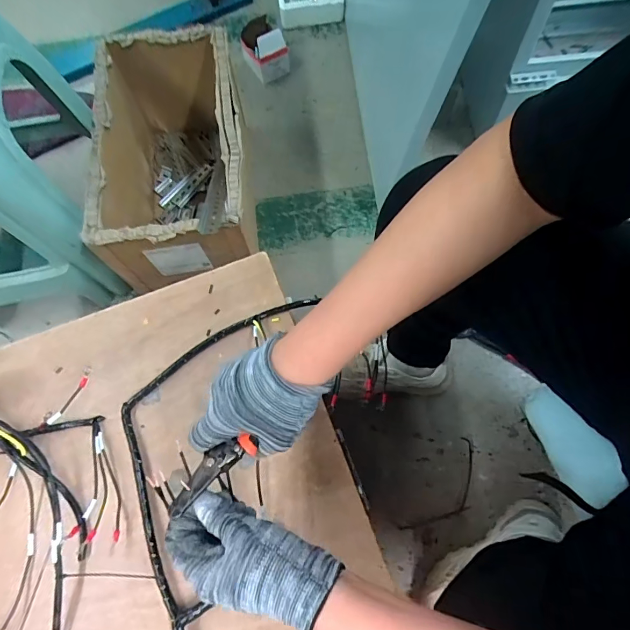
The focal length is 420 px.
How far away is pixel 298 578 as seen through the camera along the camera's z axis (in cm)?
29.0

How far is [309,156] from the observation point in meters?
1.006

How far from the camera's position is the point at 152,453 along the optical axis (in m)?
0.485

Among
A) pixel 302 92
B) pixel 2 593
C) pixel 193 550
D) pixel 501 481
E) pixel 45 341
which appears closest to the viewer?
pixel 193 550

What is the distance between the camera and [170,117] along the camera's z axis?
0.965m

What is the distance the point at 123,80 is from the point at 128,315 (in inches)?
22.37

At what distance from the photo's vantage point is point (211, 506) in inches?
13.25

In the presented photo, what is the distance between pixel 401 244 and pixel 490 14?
45.4 centimetres

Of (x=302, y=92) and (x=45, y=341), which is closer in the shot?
(x=45, y=341)

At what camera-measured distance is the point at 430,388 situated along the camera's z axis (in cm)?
75.0

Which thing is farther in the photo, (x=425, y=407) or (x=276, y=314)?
(x=425, y=407)

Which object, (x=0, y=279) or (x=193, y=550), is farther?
(x=0, y=279)

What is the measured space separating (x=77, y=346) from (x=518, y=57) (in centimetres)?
89.2

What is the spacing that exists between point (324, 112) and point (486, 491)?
95.9cm

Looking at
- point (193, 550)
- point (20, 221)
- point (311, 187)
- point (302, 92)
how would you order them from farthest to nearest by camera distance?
point (302, 92) → point (311, 187) → point (20, 221) → point (193, 550)

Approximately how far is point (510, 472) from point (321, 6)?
1204 millimetres

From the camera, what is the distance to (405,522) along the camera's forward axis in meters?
0.716

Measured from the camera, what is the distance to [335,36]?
1.140m

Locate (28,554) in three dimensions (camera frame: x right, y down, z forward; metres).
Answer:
(-0.313, 0.261, 0.460)

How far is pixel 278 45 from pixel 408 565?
3.627 ft

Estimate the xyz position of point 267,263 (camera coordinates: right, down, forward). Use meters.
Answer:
(-0.063, -0.069, 0.563)

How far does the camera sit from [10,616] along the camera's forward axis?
444mm

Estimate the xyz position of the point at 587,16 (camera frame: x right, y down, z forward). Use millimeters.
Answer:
(728, -795, 1126)
